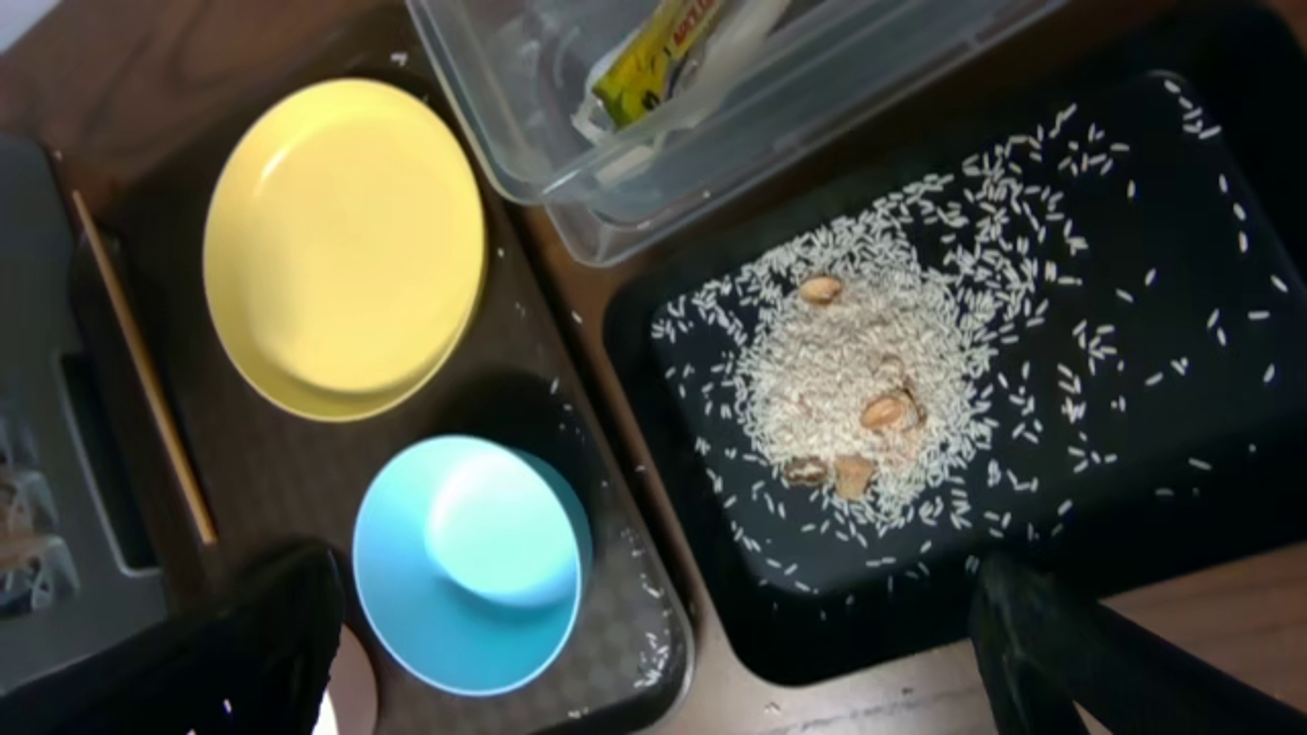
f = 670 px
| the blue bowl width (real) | 12 centimeters. |
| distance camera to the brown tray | 39 centimeters. |
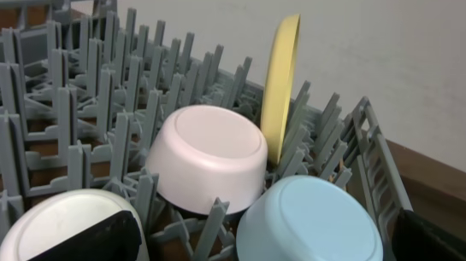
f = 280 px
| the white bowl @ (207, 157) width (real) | 10 centimeters. |
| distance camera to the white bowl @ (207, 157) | 22 centimeters. |
